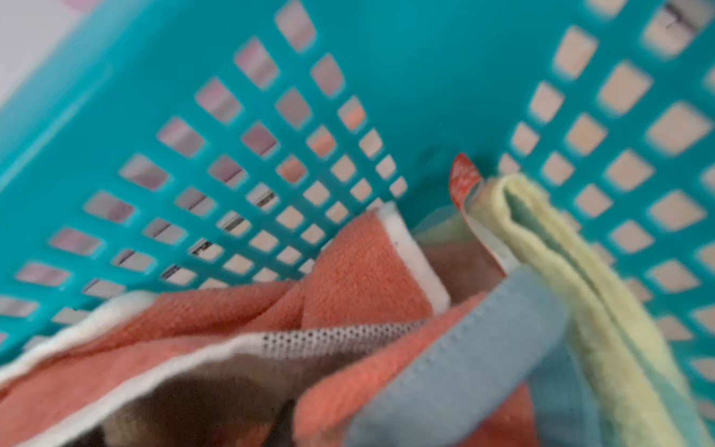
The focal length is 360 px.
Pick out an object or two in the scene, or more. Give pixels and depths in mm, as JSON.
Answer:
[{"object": "teal towel", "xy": [614, 337], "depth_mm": 83}]

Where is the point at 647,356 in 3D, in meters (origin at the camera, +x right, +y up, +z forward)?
(0.065, -0.028, 0.084)

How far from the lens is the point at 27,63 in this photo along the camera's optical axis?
10.4 cm

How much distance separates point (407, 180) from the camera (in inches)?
4.06

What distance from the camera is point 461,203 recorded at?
10.0cm

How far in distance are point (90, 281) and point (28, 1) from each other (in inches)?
3.01

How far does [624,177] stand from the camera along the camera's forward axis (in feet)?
0.25

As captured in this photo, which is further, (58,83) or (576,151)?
(576,151)

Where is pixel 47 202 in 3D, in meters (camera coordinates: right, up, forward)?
(-0.055, 0.004, 0.062)

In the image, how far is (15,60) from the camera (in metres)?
0.10

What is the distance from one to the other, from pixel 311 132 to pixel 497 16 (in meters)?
0.04

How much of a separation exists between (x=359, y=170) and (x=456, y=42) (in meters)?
0.04

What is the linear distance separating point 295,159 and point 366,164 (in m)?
0.02

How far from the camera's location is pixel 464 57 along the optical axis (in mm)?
77

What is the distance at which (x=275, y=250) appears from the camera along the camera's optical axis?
102 mm

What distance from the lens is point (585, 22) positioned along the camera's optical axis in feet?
0.21

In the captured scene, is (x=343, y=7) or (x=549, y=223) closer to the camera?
(x=343, y=7)

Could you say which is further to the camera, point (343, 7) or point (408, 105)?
point (408, 105)
